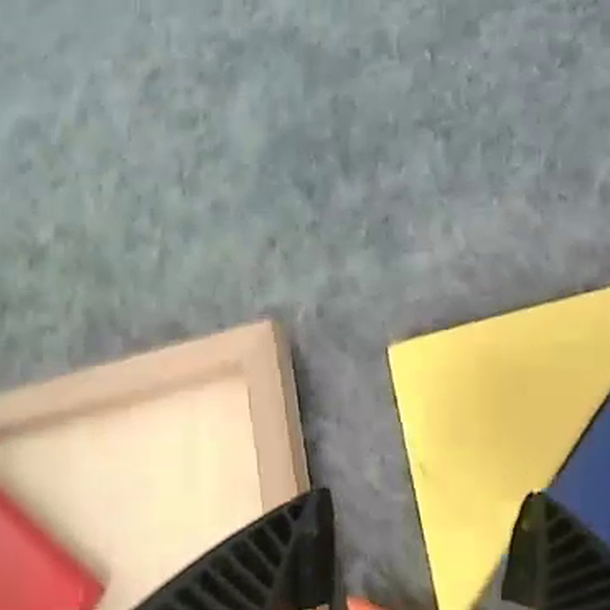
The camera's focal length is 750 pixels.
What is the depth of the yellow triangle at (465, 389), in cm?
17.6
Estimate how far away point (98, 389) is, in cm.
20.4
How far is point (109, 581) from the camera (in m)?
0.20
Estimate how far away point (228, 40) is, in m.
0.22
